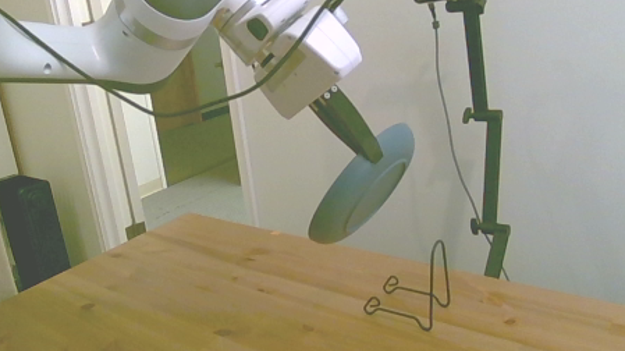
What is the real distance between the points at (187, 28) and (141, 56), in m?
0.065
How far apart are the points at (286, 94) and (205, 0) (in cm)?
17.2
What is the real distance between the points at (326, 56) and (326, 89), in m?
0.079
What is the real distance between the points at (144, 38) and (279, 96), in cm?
19.8
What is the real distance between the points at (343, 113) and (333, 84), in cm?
3.4
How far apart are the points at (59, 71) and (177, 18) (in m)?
0.137
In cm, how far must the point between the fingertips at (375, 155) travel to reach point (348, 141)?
3.4
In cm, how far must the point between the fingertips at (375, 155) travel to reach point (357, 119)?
5.0
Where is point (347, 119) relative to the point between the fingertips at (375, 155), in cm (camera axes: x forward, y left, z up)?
-2.1, 3.5, 4.0
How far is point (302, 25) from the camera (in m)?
0.531
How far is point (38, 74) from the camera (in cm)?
53.7
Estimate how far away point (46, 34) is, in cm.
55.0
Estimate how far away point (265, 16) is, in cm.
53.5
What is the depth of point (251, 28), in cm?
56.6
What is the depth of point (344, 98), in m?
0.610
